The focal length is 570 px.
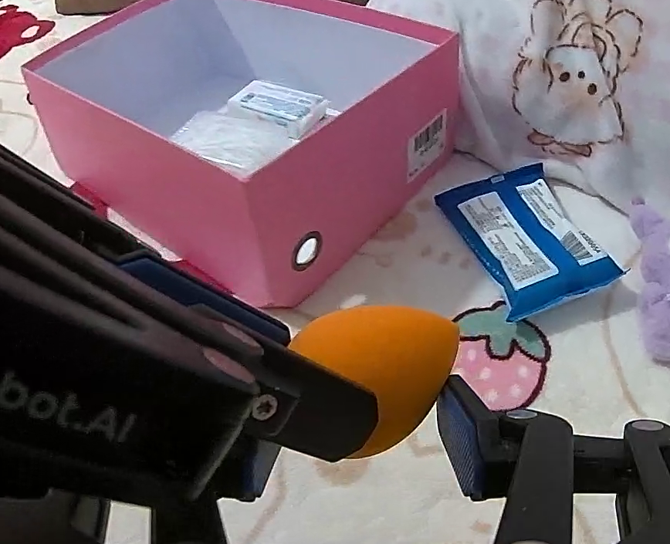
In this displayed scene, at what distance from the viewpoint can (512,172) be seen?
0.40 m

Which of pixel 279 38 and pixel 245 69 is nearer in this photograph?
pixel 279 38

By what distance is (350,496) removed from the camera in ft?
0.88

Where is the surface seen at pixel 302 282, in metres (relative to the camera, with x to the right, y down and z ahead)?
(-0.019, 0.006, 0.350)

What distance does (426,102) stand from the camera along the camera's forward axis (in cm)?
37.2

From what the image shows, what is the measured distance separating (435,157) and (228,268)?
0.18m

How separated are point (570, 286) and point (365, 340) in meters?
0.22

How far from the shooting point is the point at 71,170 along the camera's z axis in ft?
1.50

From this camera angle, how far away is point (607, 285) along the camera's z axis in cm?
34.4

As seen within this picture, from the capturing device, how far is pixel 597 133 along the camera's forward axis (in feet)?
1.23

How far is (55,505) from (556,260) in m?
0.32

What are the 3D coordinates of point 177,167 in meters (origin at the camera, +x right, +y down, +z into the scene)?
(-0.089, -0.058, 0.312)

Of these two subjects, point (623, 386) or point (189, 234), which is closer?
point (623, 386)

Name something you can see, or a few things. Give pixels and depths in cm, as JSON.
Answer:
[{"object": "pink box", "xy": [363, 182], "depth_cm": 35.4}, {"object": "sponge", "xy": [379, 352], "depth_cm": 14.1}]

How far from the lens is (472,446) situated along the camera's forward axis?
10.9cm

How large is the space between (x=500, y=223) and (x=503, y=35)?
14.9 cm

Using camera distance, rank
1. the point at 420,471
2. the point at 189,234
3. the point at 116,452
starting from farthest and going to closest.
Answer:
the point at 189,234 > the point at 420,471 > the point at 116,452

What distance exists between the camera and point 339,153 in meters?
0.32
